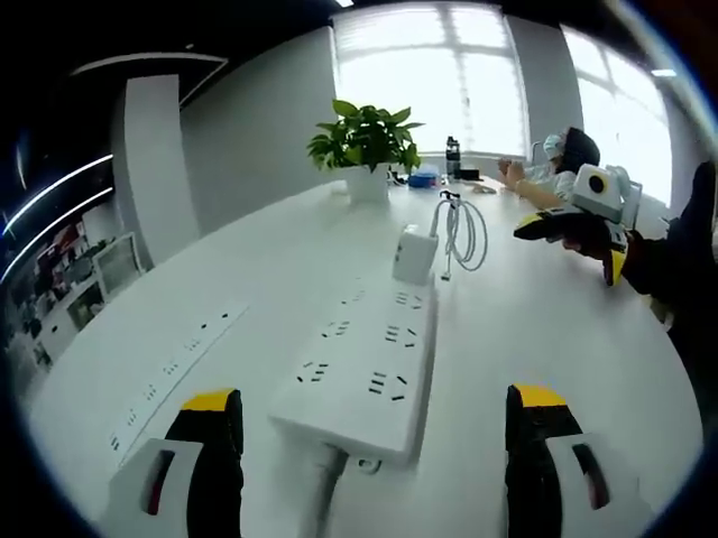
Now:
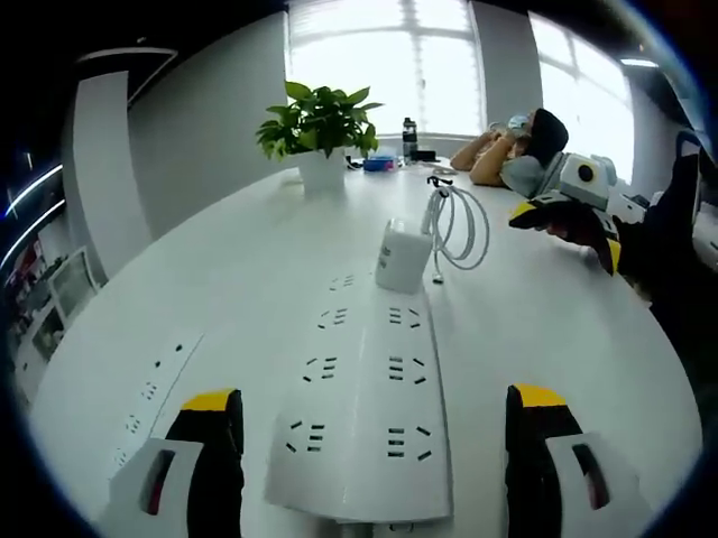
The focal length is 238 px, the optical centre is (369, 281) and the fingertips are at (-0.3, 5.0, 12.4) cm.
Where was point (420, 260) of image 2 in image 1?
[426, 257]
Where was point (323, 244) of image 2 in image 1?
[359, 247]
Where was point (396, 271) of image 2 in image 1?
[406, 265]
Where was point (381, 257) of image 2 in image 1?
[397, 253]
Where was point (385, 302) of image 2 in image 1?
[396, 288]
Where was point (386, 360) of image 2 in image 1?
[385, 327]
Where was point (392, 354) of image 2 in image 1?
[391, 324]
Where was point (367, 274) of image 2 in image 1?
[387, 269]
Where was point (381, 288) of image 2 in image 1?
[396, 279]
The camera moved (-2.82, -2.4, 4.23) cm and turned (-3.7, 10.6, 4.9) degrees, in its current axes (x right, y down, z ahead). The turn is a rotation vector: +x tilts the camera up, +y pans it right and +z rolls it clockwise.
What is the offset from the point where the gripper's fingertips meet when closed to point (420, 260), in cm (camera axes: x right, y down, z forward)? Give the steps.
Same point in image 1: (426, 257)
Lens distortion: small
With the camera's turn undone = (426, 257) rotated by (3.7, -10.6, -4.9) degrees = (378, 239)
Parallax in x = 378 − 420 = -42 px
Pixels from centre = 378 − 369 = 9 px
Depth = (focal length × move right − pixels from centre × move ahead) / parallax = (238 × (-2.82) − 9 × 4.23) / (-42) = (-671.16 − 38.07) / (-42) = -709.23 / (-42) = 16.9 cm
Right of the camera = (x − centre x) × depth / focal length = (420 − 369) × 16.9 / 238 = 3.6 cm
Down from the camera = (y − centre y) × depth / focal length = (260 − 281) × 16.9 / 238 = -1.5 cm
Offset = (right, down, depth) − fingertips = (3.6, -1.5, 16.9) − (-0.3, 5.0, 12.4) = (3.9, -6.5, 4.5) cm
Is that point where the fingertips would close? no
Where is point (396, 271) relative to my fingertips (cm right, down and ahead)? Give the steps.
Same point in image 1: (406, 265)
Lens distortion: small
With the camera's turn undone = (406, 265) rotated by (3.7, -10.6, -4.9) degrees = (360, 248)
Parallax in x = 360 − 396 = -36 px
Pixels from centre = 360 − 369 = -9 px
Depth = (focal length × move right − pixels from centre × move ahead) / parallax = (238 × (-2.82) − (-9) × 4.23) / (-36) = (-671.16 − (-38.07)) / (-36) = -633.09 / (-36) = 17.6 cm
Right of the camera = (x − centre x) × depth / focal length = (396 − 369) × 17.6 / 238 = 2.0 cm
Down from the camera = (y − centre y) × depth / focal length = (271 − 281) × 17.6 / 238 = -0.7 cm
Offset = (right, down, depth) − fingertips = (2.0, -0.7, 17.6) − (-0.3, 5.0, 12.4) = (2.3, -5.7, 5.2) cm
Is that point where the fingertips would close? no
